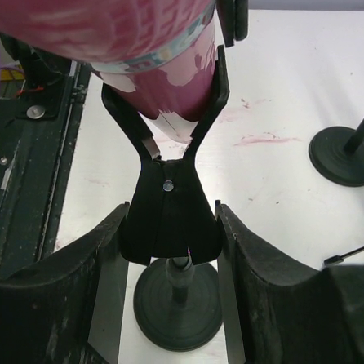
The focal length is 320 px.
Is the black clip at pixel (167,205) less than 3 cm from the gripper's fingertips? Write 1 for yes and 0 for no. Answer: 1
